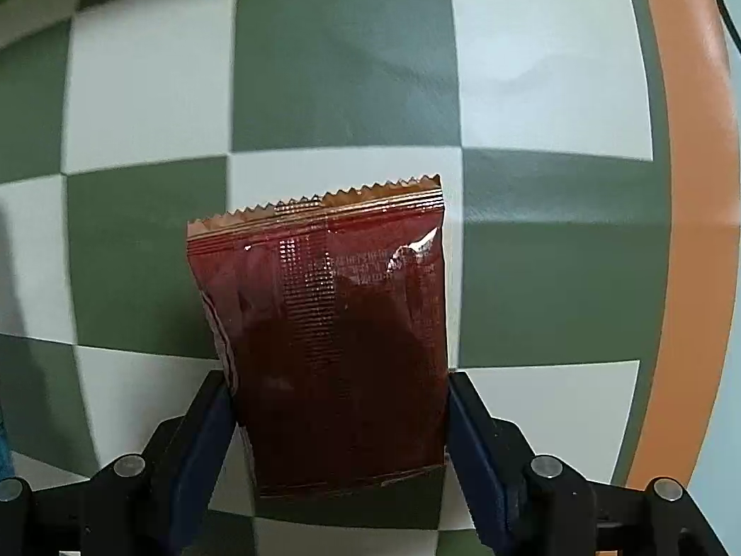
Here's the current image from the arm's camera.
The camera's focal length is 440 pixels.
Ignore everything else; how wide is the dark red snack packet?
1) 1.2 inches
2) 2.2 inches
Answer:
2
